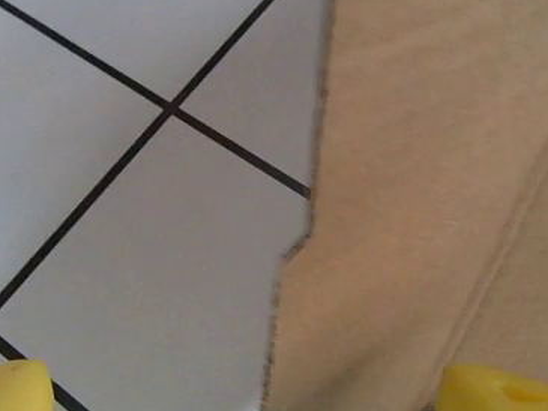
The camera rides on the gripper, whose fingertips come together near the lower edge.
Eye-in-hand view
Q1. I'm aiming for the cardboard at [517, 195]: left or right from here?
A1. Right.

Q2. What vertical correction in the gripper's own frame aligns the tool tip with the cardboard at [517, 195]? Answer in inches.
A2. Up: 1.1 inches.

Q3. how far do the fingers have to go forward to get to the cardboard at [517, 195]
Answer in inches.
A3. 0.6 inches.

